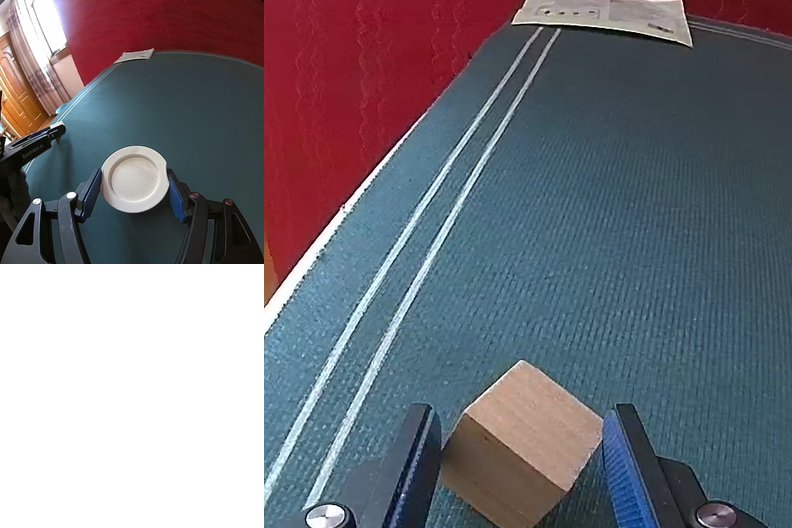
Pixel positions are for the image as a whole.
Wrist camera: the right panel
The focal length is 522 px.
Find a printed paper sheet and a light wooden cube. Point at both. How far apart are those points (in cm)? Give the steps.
Printed paper sheet: pixel (604, 9), depth ≈ 39.7 cm
Light wooden cube: pixel (519, 448), depth ≈ 11.3 cm
Difference across the image ≈ 27.7 cm
Depth difference = 39.7 - 11.3 = 28.4 cm
Straight-line distance = √(difference across the image² + depth difference²) = √(27.7² + 28.4²) = 39.7 cm
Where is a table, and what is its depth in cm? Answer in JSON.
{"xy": [779, 236], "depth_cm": 21.0}
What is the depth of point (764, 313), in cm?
17.8
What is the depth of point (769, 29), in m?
0.43
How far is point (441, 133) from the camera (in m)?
0.26
